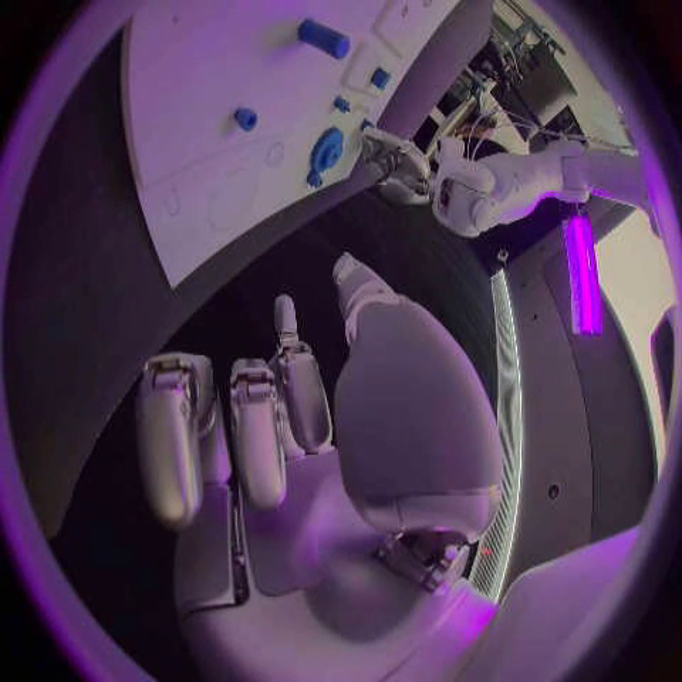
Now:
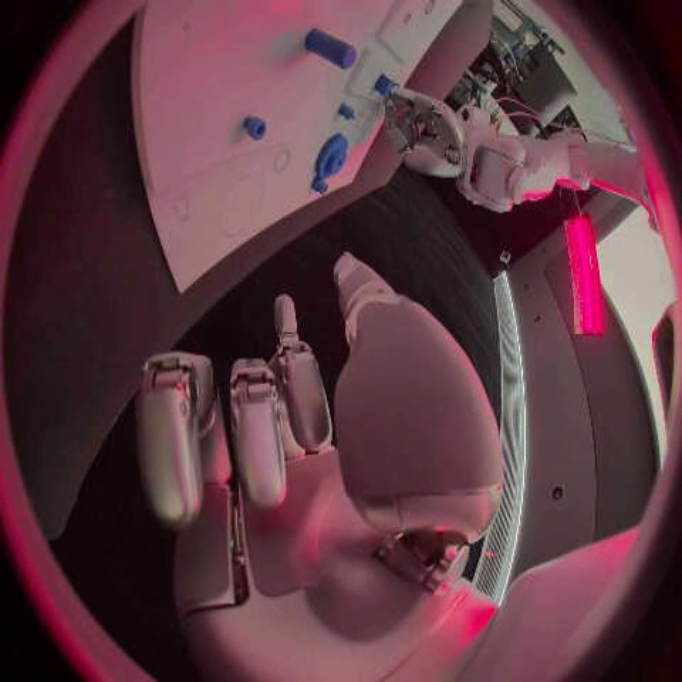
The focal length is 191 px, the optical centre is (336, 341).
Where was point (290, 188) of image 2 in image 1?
[284, 182]
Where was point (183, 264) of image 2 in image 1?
[175, 261]
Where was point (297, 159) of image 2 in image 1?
[291, 153]
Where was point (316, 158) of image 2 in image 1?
[310, 151]
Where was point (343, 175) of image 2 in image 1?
[338, 169]
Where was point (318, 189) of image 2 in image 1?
[313, 183]
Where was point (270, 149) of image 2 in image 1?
[262, 141]
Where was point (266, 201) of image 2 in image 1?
[259, 195]
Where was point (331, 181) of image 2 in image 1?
[326, 175]
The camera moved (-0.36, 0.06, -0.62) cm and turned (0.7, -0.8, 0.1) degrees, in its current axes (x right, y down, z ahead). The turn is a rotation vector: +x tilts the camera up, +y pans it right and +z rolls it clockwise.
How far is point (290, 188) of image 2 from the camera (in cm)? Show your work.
Same point in image 1: (284, 182)
Lens distortion: too large to triangulate
Estimated depth ≈ 22.6 cm
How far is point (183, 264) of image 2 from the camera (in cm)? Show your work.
Same point in image 1: (175, 261)
Lens distortion: too large to triangulate
Estimated depth ≈ 15.2 cm
